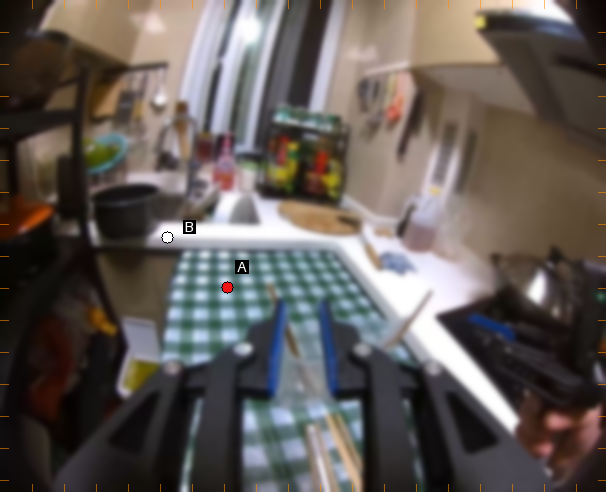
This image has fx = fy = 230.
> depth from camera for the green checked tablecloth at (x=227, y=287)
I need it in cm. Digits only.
53.1
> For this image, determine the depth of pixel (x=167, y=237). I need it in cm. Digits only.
58.3
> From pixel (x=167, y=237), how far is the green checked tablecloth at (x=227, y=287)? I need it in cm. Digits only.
24.6
